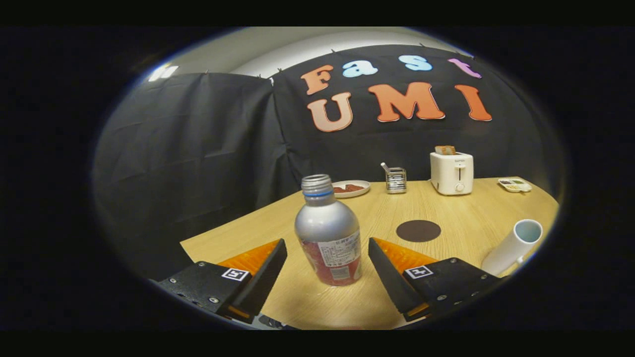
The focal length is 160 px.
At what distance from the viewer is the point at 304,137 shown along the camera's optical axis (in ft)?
3.343

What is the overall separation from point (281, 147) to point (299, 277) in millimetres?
1005

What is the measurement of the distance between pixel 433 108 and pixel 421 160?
0.318 m

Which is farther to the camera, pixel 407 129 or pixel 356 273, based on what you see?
pixel 407 129

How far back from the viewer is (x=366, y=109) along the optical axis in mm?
753

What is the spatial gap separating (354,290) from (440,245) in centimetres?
18.9

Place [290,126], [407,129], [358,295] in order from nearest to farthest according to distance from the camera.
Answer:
1. [358,295]
2. [407,129]
3. [290,126]

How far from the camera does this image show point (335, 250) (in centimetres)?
15.9

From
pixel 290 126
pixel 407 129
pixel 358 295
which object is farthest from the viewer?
pixel 290 126

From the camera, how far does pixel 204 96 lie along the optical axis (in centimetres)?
67.2

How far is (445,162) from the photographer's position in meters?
0.390

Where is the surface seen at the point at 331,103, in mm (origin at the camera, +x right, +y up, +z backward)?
(59, 548, -839)

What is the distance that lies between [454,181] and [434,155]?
15.0 centimetres

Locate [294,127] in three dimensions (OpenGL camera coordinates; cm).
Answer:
(-17.5, 43.9, -100.1)

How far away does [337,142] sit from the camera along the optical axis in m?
0.912

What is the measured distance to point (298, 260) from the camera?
10.86 inches

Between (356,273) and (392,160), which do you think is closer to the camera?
(356,273)

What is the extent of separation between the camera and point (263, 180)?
1.030 meters

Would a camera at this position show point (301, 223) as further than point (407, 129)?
No

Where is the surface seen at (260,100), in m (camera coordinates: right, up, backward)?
(-0.432, 0.694, -0.963)

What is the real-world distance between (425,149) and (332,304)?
32.03 inches

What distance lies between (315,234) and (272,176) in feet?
3.076

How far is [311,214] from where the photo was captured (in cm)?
16.0
